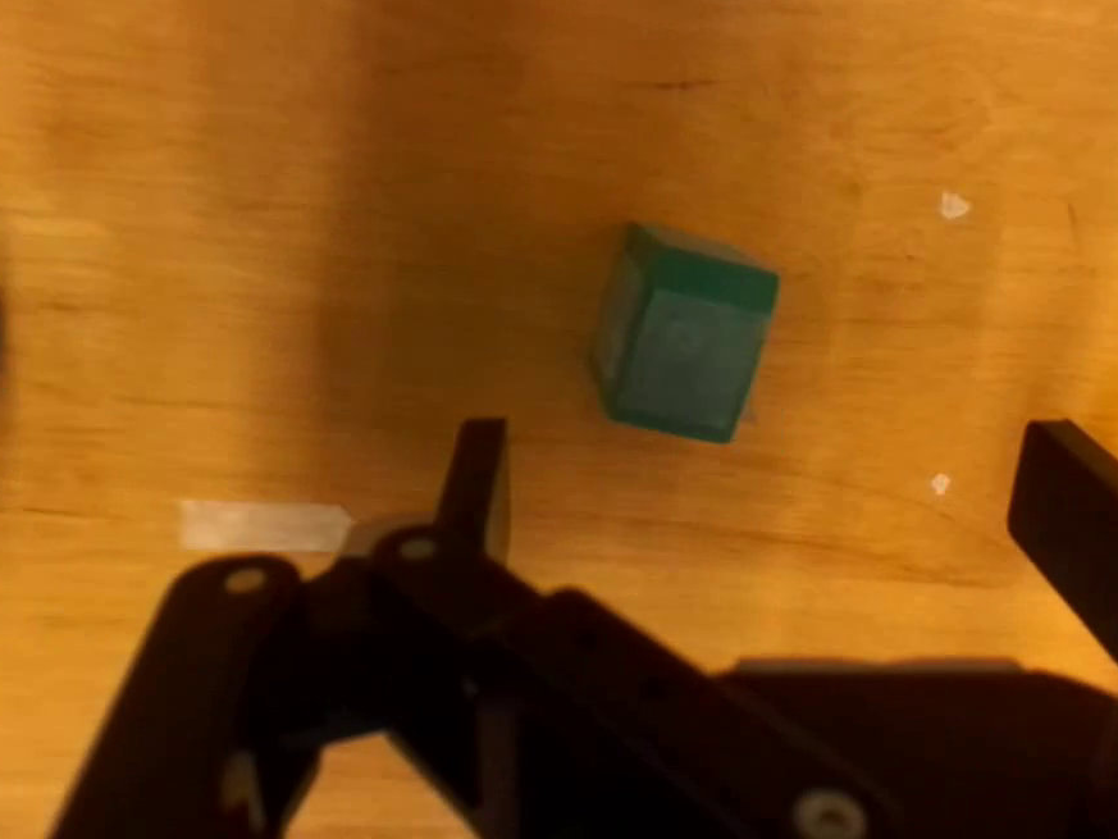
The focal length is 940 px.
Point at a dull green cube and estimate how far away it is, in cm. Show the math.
Pixel: (690, 299)
Edges: (653, 428), (707, 241)
Apparent size = √((707 - 653)² + (428 - 241)²) = 195 px
Real size ≈ 4.1 cm
Depth = focal length × real size / apparent size = 940 × 4.1 / 195 = 19.8 cm
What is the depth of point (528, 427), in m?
0.230
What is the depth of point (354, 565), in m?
0.118
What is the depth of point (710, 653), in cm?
24.9
